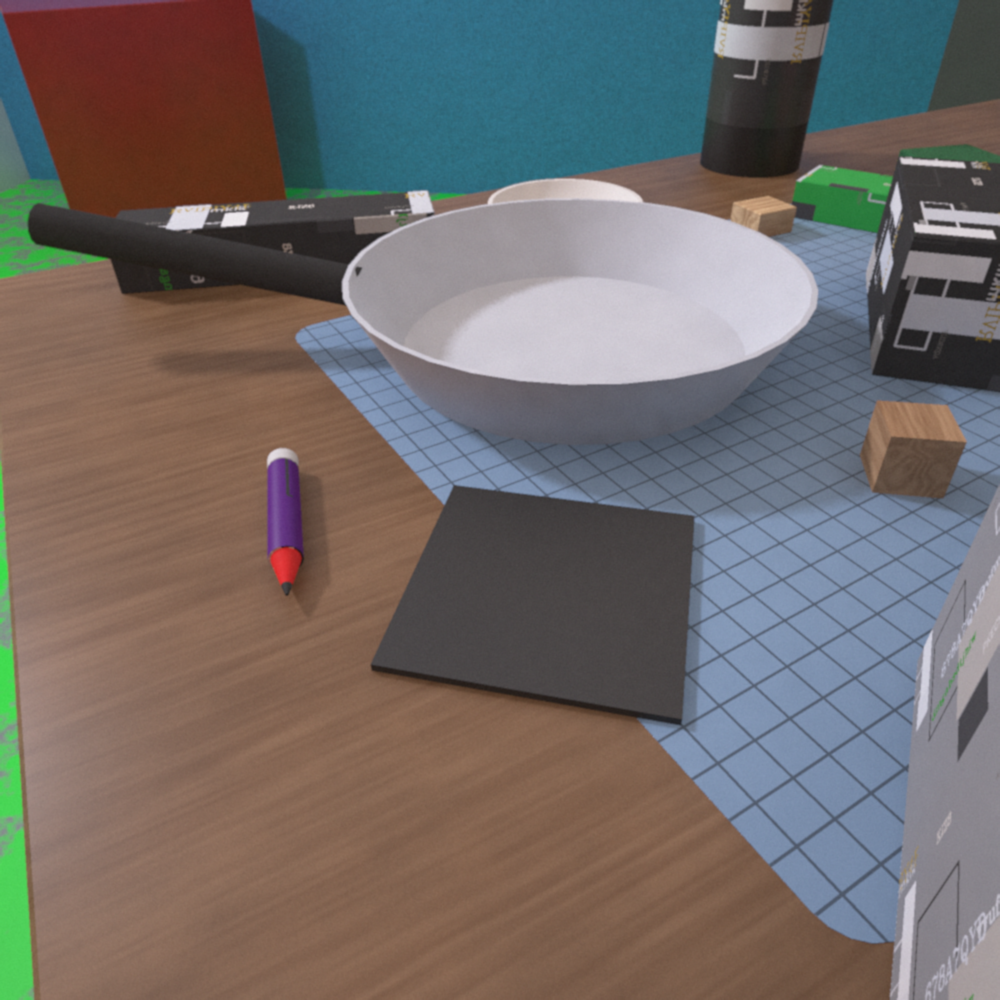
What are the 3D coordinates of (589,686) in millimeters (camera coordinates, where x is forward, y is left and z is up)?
(248, -28, -59)

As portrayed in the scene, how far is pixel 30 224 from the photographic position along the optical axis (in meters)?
0.409

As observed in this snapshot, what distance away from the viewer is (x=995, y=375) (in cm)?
38.6

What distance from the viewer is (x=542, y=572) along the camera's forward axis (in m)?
0.289

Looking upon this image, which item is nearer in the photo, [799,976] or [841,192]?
[799,976]

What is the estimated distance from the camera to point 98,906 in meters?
0.200

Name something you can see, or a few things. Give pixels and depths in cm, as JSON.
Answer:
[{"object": "tile", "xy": [550, 603], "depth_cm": 27.7}, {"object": "pan", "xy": [528, 307], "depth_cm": 47.1}]

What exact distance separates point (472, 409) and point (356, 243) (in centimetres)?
21.6

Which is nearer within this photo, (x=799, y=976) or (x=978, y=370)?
(x=799, y=976)

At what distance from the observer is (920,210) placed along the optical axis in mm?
389

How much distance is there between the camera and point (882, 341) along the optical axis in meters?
0.395

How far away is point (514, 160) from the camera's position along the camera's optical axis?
131.63 inches

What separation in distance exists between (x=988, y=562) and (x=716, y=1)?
332.7cm

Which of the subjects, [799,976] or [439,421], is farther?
[439,421]

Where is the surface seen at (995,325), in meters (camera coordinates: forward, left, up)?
(0.373, -0.235, 0.083)

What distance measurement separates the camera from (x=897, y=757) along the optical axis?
0.229 meters

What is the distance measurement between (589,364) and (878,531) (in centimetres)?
16.8

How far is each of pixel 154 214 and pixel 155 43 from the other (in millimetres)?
2783
